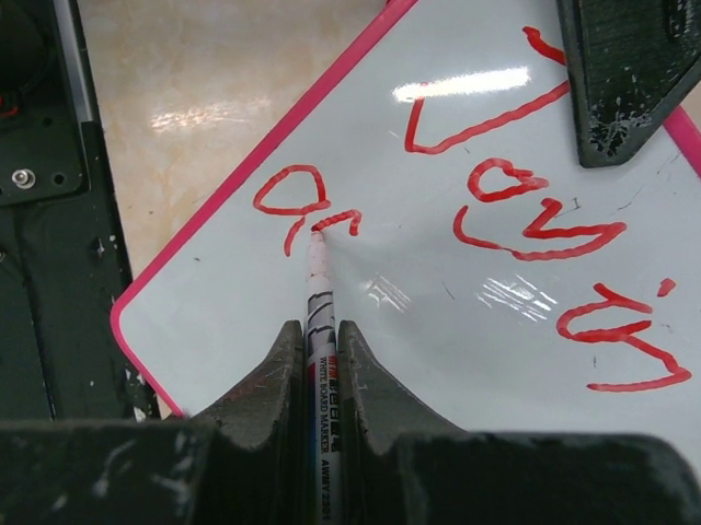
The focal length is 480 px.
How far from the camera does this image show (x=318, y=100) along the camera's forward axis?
16.8cm

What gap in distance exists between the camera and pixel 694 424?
0.509 ft

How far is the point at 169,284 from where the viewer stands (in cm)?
24.1

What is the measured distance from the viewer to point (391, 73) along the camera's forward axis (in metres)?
0.155

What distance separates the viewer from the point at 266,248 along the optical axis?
0.670 feet

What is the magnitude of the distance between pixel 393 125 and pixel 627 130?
0.226 ft

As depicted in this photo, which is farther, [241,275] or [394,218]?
[241,275]

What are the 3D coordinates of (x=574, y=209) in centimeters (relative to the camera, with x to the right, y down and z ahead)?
(6.9, -1.6, 14.7)

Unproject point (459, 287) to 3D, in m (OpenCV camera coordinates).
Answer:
(0.039, 0.009, 0.173)

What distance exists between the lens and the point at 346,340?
0.396ft

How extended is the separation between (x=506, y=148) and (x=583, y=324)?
64 millimetres

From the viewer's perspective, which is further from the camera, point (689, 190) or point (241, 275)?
point (241, 275)

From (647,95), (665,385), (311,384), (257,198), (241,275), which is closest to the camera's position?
(311,384)

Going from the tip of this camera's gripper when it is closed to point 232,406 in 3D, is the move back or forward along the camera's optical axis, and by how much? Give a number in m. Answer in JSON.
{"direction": "back", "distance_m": 0.067}

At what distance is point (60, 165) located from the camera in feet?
1.015

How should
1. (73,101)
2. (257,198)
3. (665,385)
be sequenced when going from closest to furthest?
1. (665,385)
2. (257,198)
3. (73,101)

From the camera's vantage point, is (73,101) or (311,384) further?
(73,101)

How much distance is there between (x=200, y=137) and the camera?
1.083 feet

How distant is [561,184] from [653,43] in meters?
0.043

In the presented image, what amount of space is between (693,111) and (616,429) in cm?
32.0

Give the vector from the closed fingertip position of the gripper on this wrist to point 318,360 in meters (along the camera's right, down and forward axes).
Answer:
(0.000, 0.002, -0.036)

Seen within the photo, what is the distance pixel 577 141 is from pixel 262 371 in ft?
0.352

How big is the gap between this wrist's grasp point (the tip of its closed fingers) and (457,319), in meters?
0.056

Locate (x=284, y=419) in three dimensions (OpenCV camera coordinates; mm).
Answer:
(-11, 25, 75)

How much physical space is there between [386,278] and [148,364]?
0.168 meters

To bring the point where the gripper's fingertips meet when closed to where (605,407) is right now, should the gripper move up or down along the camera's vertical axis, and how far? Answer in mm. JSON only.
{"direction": "down", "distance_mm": 29}

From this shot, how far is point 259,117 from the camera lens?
0.335 meters
